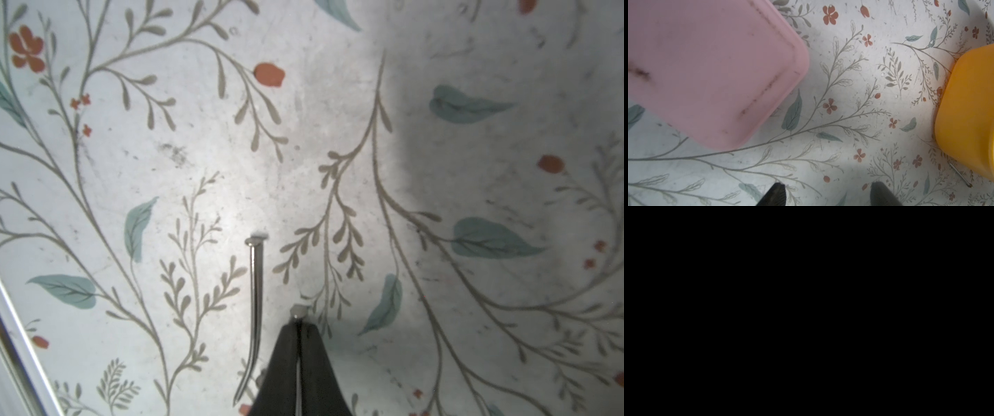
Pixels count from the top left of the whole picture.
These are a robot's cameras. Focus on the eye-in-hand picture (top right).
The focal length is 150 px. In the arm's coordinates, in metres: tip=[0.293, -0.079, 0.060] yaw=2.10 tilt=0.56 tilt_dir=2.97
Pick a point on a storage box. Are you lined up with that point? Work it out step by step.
Storage box: at (980, 102)
Going straight down, the gripper lands at: (807, 160)
Offset right in the picture: about 0.171 m
Offset up in the picture: about 0.051 m
Picture right, in the arm's axes = (cos(yaw), sin(yaw)) = (cos(2.10), sin(2.10)) = (-0.505, 0.863)
Picture up, in the arm's axes = (-sin(yaw), cos(yaw)) = (-0.863, -0.505)
Move = offset right * picture right + offset up * picture up = 0.171 * (-0.505, 0.863) + 0.051 * (-0.863, -0.505) = (-0.130, 0.122) m
New position = tip + move = (0.293, -0.079) + (-0.130, 0.122) = (0.163, 0.043) m
Distance to move = sqrt((-0.130)^2 + 0.122^2) = 0.178 m
Lined up (within 0.02 m)? 0.178 >= 0.02, so no
